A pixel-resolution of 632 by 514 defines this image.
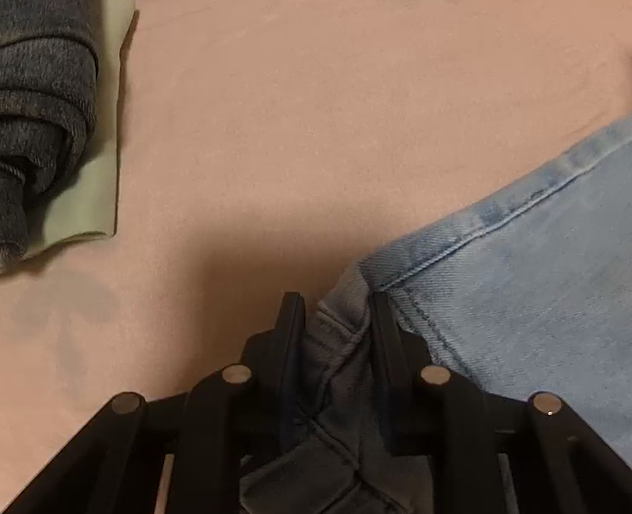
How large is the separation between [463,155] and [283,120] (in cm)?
7.9

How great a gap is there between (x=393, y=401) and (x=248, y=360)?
36 mm

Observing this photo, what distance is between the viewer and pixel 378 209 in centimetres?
13.7

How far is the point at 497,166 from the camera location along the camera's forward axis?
13.8 cm

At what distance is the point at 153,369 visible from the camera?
125 millimetres

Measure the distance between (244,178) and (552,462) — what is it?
0.14 metres

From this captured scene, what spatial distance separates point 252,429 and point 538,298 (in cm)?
10.5

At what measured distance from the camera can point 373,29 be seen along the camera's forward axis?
0.17 m

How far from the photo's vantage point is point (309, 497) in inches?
4.00

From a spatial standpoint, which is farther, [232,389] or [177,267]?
[177,267]

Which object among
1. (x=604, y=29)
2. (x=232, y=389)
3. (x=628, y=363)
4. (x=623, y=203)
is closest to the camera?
(x=232, y=389)

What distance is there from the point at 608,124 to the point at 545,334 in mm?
120

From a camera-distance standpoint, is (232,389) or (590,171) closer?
(232,389)

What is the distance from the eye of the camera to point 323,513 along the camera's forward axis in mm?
99

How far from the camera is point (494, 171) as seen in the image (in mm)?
137

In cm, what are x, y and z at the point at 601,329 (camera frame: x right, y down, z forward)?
(10.5, 3.1, 10.8)

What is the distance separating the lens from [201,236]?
14.1 cm

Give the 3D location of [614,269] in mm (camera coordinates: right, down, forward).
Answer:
(119, 9, 115)

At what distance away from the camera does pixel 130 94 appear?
17.3 centimetres

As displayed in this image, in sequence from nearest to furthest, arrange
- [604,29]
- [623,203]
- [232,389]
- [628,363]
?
[232,389] < [628,363] < [623,203] < [604,29]

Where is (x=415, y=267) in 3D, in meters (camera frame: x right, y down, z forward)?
(0.033, 0.004, 0.123)

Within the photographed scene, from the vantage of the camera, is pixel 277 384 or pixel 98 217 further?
pixel 98 217

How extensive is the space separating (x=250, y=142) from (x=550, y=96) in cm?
14.9
